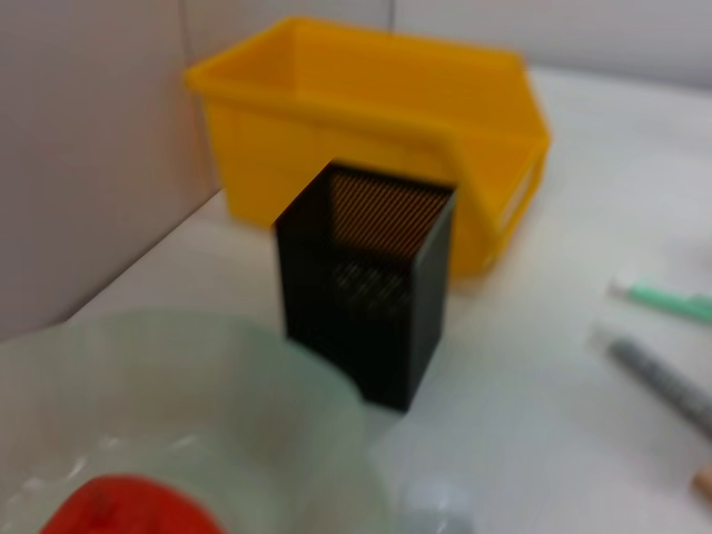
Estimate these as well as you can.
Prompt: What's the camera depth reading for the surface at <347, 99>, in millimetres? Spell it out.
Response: five hundred forty-three millimetres

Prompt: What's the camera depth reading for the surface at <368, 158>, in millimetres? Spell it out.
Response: four hundred seventeen millimetres

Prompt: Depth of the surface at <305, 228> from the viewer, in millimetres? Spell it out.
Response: three hundred fifty-one millimetres

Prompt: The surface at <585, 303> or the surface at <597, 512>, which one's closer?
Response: the surface at <597, 512>

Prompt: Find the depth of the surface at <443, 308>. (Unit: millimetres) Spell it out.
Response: three hundred ninety-two millimetres

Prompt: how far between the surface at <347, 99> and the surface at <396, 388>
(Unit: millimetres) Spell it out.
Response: two hundred seventy-six millimetres

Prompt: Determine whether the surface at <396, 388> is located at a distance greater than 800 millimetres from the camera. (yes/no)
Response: no

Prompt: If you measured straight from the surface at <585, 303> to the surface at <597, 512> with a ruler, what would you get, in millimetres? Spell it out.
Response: one hundred fifty-six millimetres

